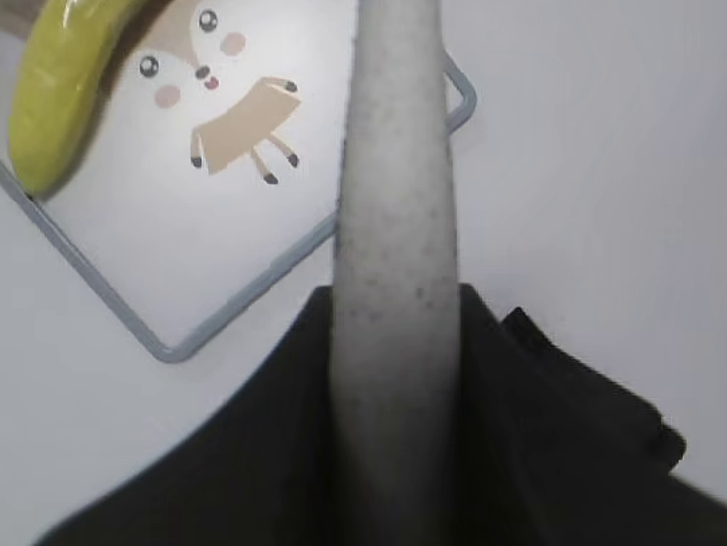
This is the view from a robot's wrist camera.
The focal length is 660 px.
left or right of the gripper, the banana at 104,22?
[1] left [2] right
1
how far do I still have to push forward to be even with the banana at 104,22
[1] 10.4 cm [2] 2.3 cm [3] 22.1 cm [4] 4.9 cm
3
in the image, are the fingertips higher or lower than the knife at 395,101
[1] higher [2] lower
2
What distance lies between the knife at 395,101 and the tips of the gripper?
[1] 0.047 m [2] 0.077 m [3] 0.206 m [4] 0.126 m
1
